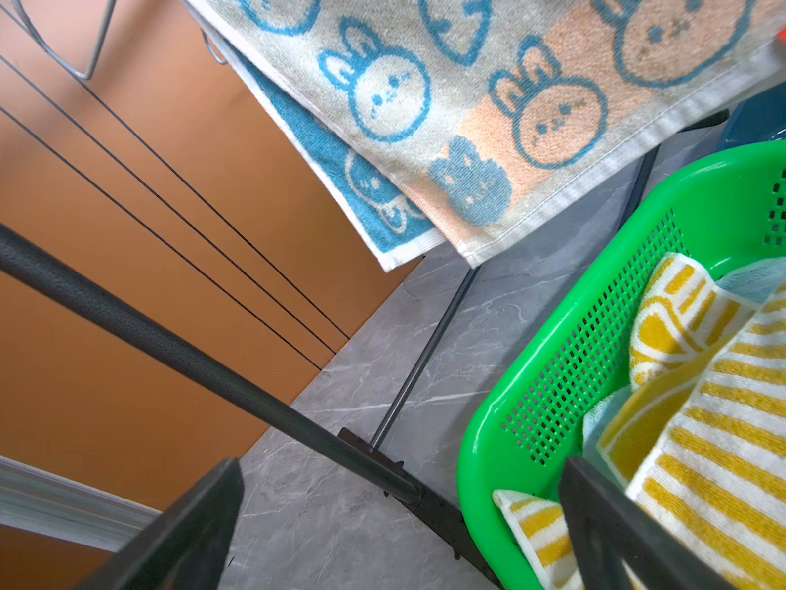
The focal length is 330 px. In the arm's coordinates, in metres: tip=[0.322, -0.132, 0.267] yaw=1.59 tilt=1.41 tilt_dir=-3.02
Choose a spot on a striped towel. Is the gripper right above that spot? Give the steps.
Striped towel: pixel (761, 475)
Where the gripper would land: below the picture
Error right in the picture ≈ 0.104 m
Error up in the picture ≈ 0.023 m
Picture right, in the arm's axes = (cos(yaw), sin(yaw)) = (cos(1.59), sin(1.59)) = (-0.019, 1.000)
Picture up, in the arm's axes = (-sin(yaw), cos(yaw)) = (-1.000, -0.019)
Move = error right * picture right + error up * picture up = 0.104 * (-0.019, 1.000) + 0.023 * (-1.000, -0.019) = (-0.025, 0.104) m
Goal = tip + move = (0.322, -0.132) + (-0.025, 0.104) = (0.297, -0.028) m
Distance to move = sqrt((-0.025)^2 + 0.104^2) = 0.107 m
Lined up (within 0.02 m)? 0.107 >= 0.02, so no
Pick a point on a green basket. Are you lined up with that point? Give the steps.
Green basket: pixel (748, 205)
Where the gripper would land: below the picture
Error right in the picture ≈ 0.241 m
Error up in the picture ≈ 0.228 m
Picture right, in the arm's axes = (cos(yaw), sin(yaw)) = (cos(1.59), sin(1.59)) = (-0.019, 1.000)
Picture up, in the arm's axes = (-sin(yaw), cos(yaw)) = (-1.000, -0.019)
Move = error right * picture right + error up * picture up = 0.241 * (-0.019, 1.000) + 0.228 * (-1.000, -0.019) = (-0.233, 0.237) m
Goal = tip + move = (0.322, -0.132) + (-0.233, 0.237) = (0.089, 0.105) m
Distance to move = sqrt((-0.233)^2 + 0.237^2) = 0.332 m
Lined up (within 0.02 m)? 0.332 >= 0.02, so no
